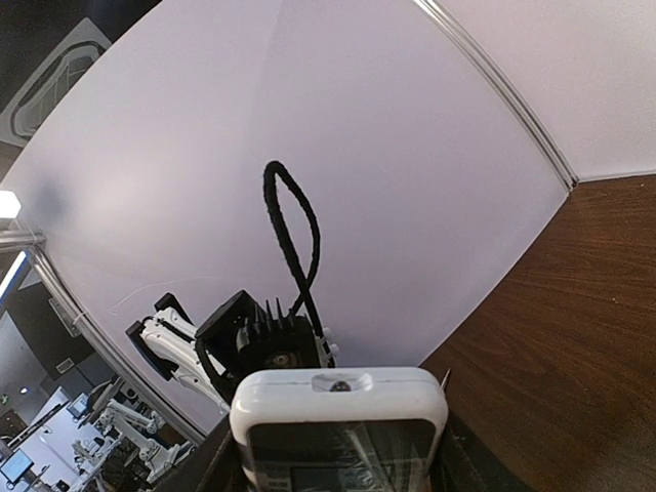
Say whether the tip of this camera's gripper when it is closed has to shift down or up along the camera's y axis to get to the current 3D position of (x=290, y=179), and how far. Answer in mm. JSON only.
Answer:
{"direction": "up", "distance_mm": 172}

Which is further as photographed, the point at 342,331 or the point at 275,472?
the point at 342,331

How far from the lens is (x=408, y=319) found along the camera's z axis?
0.667 metres

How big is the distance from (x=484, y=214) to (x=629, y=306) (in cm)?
38.9

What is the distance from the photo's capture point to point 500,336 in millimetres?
504

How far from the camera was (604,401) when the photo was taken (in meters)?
0.268

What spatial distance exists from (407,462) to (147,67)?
0.773 meters

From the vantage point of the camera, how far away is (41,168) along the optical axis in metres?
0.560

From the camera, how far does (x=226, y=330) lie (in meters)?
0.238

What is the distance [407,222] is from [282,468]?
616 mm

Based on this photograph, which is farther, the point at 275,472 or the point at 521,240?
the point at 521,240

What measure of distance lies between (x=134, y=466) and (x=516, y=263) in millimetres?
3781

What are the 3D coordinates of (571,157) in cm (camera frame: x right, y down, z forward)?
(54.9, -19.9, 65.4)

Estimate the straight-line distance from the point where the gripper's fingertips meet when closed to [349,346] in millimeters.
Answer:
581

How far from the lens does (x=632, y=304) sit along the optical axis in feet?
1.059

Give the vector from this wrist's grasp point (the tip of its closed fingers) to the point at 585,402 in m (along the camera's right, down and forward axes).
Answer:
(0.280, 0.122, 0.196)

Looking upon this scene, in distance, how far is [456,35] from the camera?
652 millimetres

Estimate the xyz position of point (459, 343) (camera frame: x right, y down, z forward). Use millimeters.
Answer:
(226, 178, 577)

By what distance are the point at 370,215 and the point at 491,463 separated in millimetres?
601

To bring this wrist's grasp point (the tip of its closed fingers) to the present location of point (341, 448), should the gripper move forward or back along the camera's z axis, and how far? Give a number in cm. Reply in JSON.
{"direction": "back", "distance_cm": 2.0}

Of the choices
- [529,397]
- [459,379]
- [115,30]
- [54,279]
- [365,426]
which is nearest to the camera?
[365,426]

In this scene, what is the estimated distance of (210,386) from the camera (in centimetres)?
40.6

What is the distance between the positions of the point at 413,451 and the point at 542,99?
0.782m

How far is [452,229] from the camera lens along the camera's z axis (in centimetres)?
67.4

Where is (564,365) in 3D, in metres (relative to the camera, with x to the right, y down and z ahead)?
(0.294, 0.154, 0.356)

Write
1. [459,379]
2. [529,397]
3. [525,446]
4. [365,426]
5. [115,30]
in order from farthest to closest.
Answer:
[115,30]
[459,379]
[529,397]
[525,446]
[365,426]
